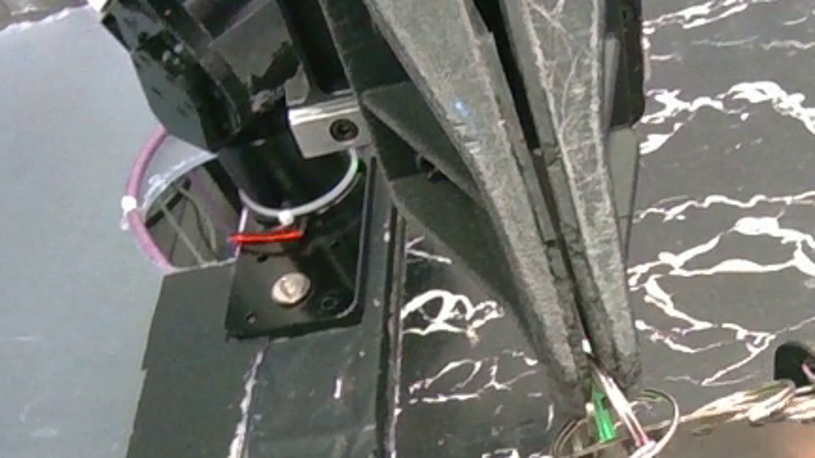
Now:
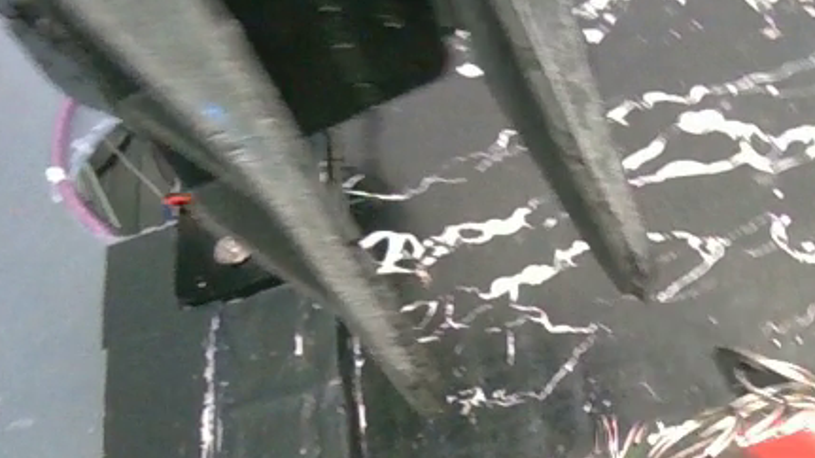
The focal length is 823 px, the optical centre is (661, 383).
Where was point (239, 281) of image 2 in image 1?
[288, 321]
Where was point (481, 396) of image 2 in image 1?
[516, 457]
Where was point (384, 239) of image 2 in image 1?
[438, 298]
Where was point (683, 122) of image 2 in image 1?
[740, 224]
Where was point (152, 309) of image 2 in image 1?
[198, 338]
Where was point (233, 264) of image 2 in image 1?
[287, 303]
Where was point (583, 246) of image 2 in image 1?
[636, 326]
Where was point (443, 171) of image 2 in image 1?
hidden
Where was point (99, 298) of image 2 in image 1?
[147, 321]
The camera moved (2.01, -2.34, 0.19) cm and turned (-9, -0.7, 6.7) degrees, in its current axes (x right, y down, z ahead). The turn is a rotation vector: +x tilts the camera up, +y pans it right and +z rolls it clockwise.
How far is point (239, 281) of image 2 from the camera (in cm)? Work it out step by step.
Same point in image 1: (288, 321)
Lens distortion: small
Corrected for the turn = (288, 321) rotated by (9, 0.7, -6.7) degrees = (280, 234)
Disparity in y = 234 − 281 = -47 px
Pixels from centre = 234 − 383 = -149 px
Depth = (focal length × move down − pixels from centre × move ahead) ÷ disparity = (823 × (-2.34) − (-149) × 0.19) ÷ (-47) = (-1925.82 − (-28.31)) ÷ (-47) = -1897.51 ÷ (-47) = 40.4 cm
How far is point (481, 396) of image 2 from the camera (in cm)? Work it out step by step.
Same point in image 1: (516, 457)
Lens distortion: small
Corrected for the turn = (516, 457) rotated by (9, 0.7, -6.7) degrees = (529, 343)
Disparity in y = 343 − 396 = -53 px
Pixels from centre = 343 − 383 = -40 px
Depth = (focal length × move down − pixels from centre × move ahead) ÷ disparity = (823 × (-2.34) − (-40) × 0.19) ÷ (-53) = (-1925.82 − (-7.6)) ÷ (-53) = -1918.22 ÷ (-53) = 36.2 cm
